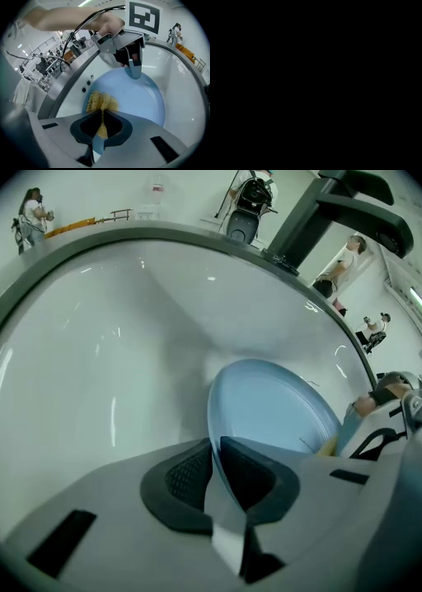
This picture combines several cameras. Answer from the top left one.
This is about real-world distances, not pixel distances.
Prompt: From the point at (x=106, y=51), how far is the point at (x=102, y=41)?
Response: 1 inch

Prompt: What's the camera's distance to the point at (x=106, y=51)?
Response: 5 inches

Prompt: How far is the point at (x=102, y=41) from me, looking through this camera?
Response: 4 inches

